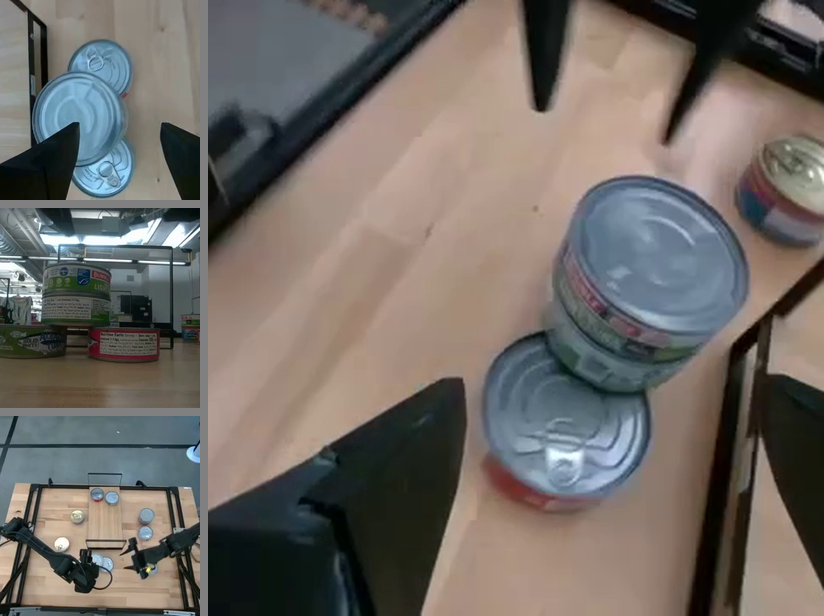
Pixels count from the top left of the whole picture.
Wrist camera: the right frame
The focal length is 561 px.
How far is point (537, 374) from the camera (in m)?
0.275
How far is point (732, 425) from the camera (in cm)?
32.3
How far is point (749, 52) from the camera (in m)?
0.543
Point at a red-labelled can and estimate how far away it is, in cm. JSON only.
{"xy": [562, 420], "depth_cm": 26.6}
